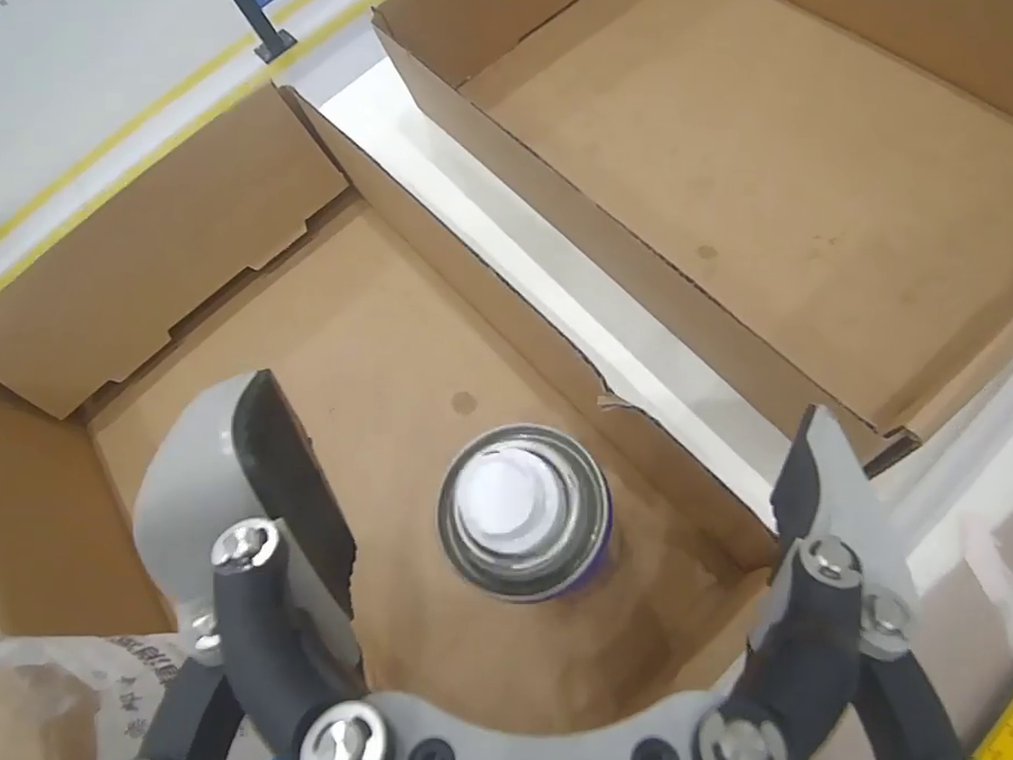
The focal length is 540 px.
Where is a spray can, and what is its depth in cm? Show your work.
Position in the image: (526, 503)
Edges: (524, 425), (524, 602)
Apparent span = 602 - 425 = 177 px
Actual span ≈ 4.1 cm
Distance from the camera = focal length × actual span / apparent span = 540 × 4.1 / 177 = 12.5 cm
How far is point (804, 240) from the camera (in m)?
0.247
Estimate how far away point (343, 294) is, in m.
0.286
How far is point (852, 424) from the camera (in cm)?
15.5
